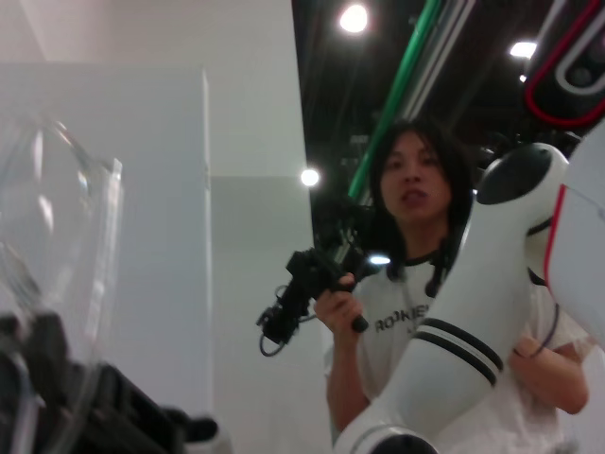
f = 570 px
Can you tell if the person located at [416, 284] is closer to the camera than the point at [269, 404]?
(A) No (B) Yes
B

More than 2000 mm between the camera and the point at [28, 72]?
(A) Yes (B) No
B

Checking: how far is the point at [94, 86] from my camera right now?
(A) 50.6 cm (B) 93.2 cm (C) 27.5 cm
B

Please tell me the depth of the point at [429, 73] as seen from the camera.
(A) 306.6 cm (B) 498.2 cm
A

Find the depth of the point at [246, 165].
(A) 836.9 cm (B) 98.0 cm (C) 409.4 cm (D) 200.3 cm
D

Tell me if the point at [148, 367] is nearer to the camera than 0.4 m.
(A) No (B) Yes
A

